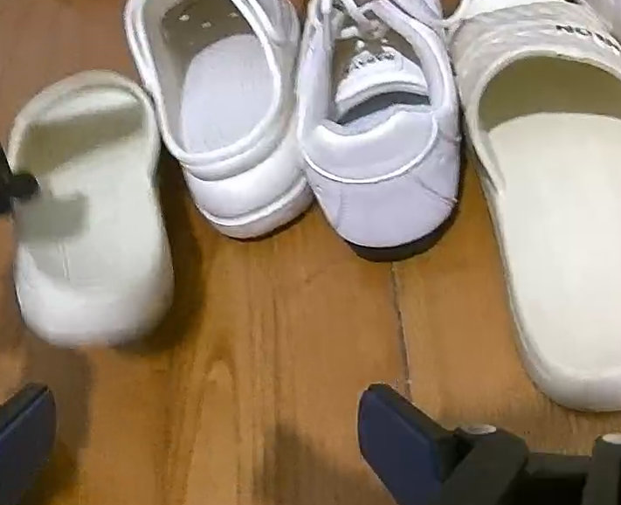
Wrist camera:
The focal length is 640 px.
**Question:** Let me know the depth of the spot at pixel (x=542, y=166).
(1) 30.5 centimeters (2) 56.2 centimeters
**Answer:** 1

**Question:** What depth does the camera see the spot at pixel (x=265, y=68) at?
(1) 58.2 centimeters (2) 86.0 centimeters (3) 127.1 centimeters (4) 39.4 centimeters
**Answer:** 4

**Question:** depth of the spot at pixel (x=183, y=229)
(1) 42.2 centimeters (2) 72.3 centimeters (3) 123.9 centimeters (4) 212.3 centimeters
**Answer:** 1

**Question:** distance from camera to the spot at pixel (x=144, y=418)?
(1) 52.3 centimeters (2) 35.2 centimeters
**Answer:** 2

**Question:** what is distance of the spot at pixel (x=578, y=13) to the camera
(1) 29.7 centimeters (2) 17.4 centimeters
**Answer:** 1

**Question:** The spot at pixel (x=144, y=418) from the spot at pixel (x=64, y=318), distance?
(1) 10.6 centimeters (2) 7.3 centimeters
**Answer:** 2

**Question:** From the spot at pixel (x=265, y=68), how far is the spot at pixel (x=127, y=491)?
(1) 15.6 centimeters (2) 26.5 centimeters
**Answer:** 2

